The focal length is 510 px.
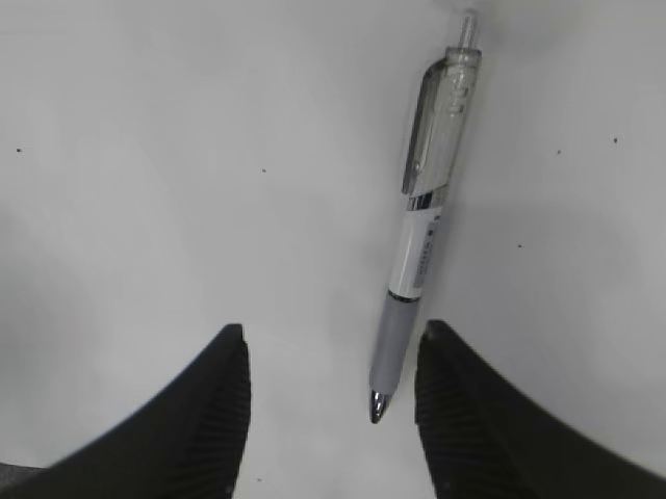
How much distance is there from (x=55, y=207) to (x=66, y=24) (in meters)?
0.07

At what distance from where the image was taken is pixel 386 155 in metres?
0.18

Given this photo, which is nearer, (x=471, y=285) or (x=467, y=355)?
(x=467, y=355)

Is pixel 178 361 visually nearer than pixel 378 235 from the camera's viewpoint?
No

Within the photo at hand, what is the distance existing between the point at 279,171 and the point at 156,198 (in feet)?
0.17

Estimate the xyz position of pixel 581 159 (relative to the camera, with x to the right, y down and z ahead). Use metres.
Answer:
(0.079, -0.022, 0.165)

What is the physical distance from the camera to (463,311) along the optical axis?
0.19 m

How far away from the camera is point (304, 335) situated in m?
0.20

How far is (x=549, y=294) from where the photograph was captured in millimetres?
179

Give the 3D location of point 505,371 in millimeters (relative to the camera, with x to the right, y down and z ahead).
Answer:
(63, 53, 190)

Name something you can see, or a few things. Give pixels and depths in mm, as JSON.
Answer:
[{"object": "table", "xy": [157, 156], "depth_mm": 195}, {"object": "pen", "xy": [421, 239], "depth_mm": 171}]

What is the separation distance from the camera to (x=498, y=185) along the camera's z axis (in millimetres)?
172

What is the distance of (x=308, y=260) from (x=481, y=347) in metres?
0.07

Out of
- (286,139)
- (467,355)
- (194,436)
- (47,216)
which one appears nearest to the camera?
(194,436)

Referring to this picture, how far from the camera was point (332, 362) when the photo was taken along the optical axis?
0.667ft

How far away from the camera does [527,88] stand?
16.3 centimetres

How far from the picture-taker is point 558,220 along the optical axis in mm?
171

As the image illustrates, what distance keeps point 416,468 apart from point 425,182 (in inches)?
4.73
